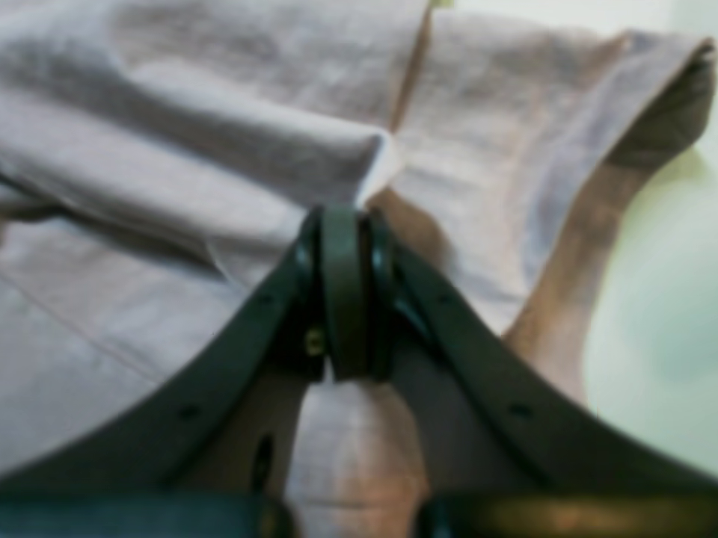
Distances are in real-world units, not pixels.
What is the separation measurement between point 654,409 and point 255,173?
15.8cm

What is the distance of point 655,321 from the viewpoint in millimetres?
142

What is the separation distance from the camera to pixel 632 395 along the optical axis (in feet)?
0.47

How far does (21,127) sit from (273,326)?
0.384 ft

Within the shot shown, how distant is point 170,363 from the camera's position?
12.9 cm

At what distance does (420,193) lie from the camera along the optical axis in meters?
0.12

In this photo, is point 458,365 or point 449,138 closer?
point 458,365

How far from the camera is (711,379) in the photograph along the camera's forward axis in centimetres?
14.3

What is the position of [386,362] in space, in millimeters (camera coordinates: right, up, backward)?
(7, -22, -98)

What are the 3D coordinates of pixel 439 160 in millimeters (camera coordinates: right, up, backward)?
(24, 33, -125)

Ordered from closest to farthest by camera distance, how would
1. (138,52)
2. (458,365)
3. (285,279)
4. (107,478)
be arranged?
(107,478) → (458,365) → (285,279) → (138,52)

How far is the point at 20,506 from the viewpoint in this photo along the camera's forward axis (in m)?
0.04

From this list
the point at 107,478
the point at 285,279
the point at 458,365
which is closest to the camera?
the point at 107,478

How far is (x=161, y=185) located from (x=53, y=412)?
0.273 feet

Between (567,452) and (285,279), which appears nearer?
(567,452)

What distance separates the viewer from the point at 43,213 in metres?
0.14

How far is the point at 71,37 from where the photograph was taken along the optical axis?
4.75 inches

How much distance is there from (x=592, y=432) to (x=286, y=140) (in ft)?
0.34

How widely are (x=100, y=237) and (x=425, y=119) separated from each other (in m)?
0.11

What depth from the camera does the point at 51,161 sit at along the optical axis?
0.13 meters

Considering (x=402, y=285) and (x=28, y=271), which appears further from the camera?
(x=28, y=271)

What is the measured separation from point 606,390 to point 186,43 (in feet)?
0.59

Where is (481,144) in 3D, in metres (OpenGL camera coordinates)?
(0.037, 0.038, -0.126)
